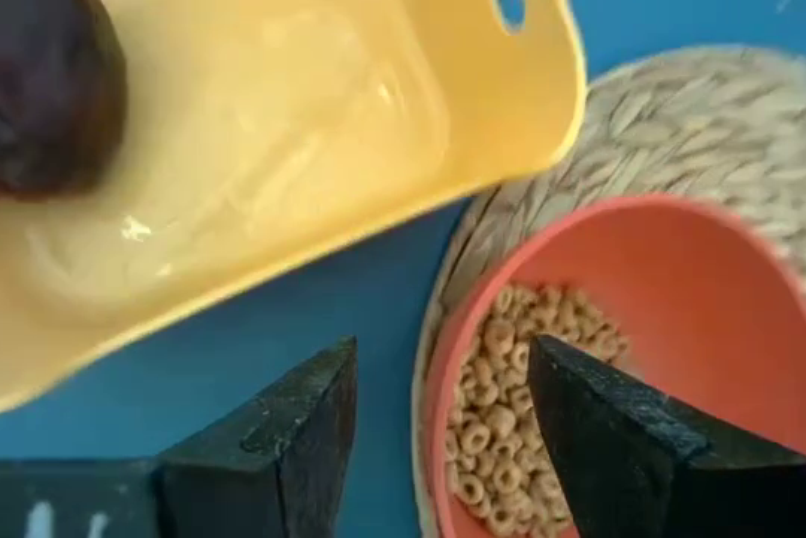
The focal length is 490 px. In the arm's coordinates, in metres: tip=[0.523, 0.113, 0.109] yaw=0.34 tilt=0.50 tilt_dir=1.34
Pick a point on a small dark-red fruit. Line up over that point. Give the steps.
Small dark-red fruit: pixel (18, 90)
Where the gripper would land: (368, 335)
Gap right in the image ≈ -0.108 m
Gap up in the image ≈ 0.070 m
Image right, in the arm's axes = (cos(yaw), sin(yaw)) = (cos(0.34), sin(0.34)) = (0.943, 0.333)
Image up, in the arm's axes = (-sin(yaw), cos(yaw)) = (-0.333, 0.943)
Move = gap right * image right + gap up * image up = -0.108 * (0.943, 0.333) + 0.070 * (-0.333, 0.943) = (-0.125, 0.030) m
Goal = tip + move = (0.523, 0.113) + (-0.125, 0.030) = (0.398, 0.143) m
Distance to move = sqrt((-0.125)^2 + 0.030^2) = 0.129 m
Already lined up (within 0.02 m)? 0.129 >= 0.02, so no
